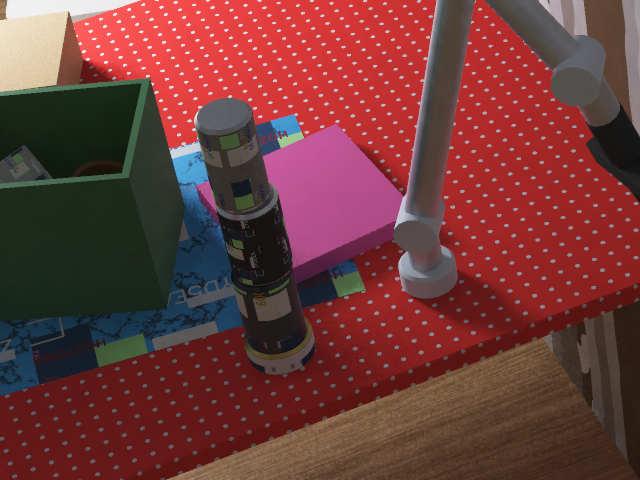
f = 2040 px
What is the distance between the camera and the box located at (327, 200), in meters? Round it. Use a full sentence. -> The box located at (327, 200) is at a depth of 2.7 m.
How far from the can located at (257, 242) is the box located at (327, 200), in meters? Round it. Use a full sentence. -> Going straight from the box located at (327, 200) to the can located at (257, 242) covers 0.3 m.
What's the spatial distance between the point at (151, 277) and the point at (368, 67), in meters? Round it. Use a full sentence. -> As the crow flies, the point at (151, 277) to the point at (368, 67) is 0.5 m.
